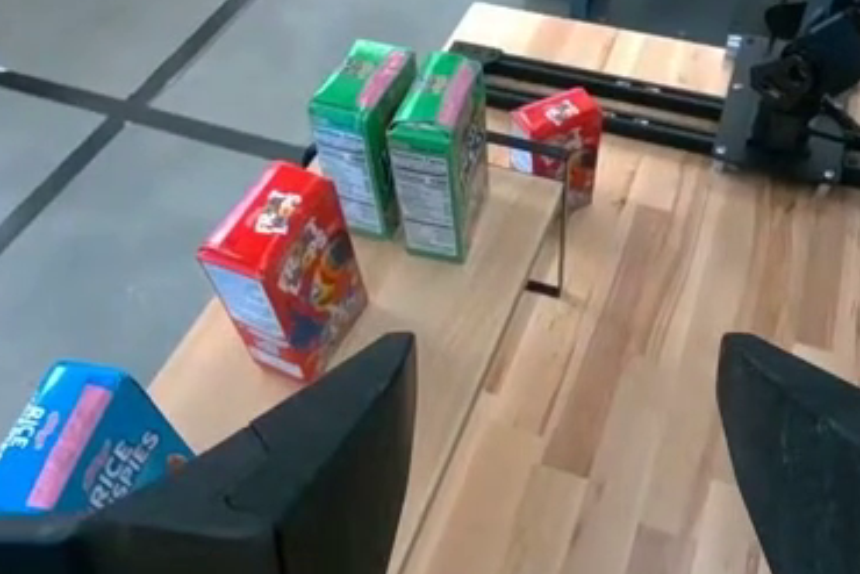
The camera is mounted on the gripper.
the green cereal box at (440, 166) real-world length (inches) = 5.4
direct distance the green cereal box at (440, 166)–the red box at (280, 266) (inches) = 4.5
